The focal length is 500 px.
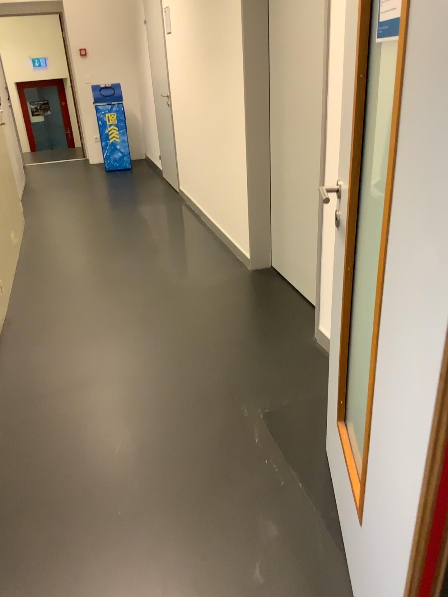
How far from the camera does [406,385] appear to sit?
2.60ft

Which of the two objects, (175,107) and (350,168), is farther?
(175,107)

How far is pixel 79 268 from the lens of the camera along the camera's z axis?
3654 mm

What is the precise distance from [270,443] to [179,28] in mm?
3801

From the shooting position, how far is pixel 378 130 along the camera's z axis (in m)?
1.07

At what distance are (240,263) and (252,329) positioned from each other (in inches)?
39.2

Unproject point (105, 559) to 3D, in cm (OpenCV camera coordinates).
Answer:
(-36, 82, 151)

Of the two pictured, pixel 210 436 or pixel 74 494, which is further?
pixel 210 436

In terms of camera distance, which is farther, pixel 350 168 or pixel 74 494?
pixel 74 494

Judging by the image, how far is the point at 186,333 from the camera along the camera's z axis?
273 centimetres

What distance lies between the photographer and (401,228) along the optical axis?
0.79m

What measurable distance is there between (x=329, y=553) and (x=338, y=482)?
0.20 meters

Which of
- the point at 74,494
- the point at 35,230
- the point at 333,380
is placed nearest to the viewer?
the point at 333,380

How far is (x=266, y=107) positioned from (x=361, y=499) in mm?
2491

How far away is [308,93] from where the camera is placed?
2529 mm

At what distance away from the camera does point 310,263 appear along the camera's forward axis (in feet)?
9.56

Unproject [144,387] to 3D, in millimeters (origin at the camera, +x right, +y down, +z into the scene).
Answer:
(-366, 444, 2311)

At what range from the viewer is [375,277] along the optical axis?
1.00 metres

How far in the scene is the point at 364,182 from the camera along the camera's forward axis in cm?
122

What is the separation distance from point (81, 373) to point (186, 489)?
3.09 feet

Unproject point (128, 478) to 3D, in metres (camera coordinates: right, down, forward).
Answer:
(-0.35, 0.68, 1.80)

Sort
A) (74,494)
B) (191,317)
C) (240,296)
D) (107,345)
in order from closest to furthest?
1. (74,494)
2. (107,345)
3. (191,317)
4. (240,296)

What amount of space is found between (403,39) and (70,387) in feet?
6.71
